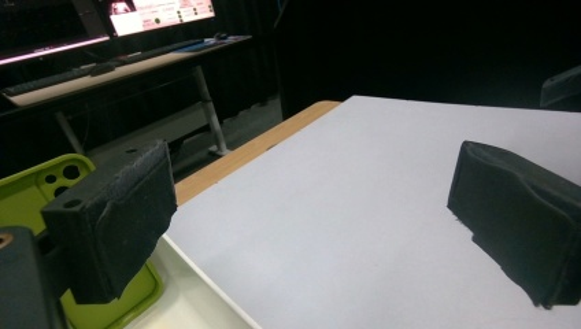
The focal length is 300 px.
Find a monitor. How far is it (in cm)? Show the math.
Pixel: (136, 17)
Endpoints: (107, 18), (206, 18)
Size in the image = 206 - 107 = 99 px
Actual size ~ 51.5 cm
Depth = focal length * actual size / size in the image = 300 * 51.5 / 99 = 156.1 cm
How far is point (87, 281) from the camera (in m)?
0.064
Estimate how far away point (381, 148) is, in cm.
46.2
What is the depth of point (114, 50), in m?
1.568
